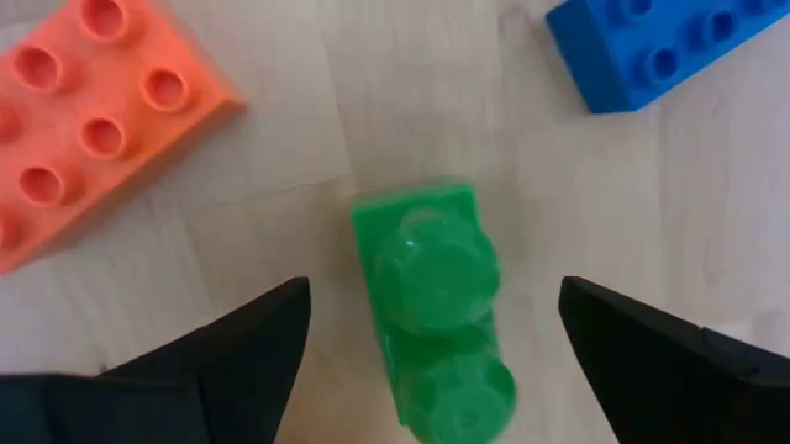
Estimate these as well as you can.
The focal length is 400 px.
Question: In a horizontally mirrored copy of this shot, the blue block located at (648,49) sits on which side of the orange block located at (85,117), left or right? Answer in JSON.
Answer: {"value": "left"}

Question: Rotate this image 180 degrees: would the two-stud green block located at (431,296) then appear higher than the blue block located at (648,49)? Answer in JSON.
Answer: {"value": "yes"}

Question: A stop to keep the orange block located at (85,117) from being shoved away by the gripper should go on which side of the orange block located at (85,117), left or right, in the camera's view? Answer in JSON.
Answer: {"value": "left"}

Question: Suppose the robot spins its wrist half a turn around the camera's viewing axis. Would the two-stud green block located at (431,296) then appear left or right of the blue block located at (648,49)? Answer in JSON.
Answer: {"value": "right"}

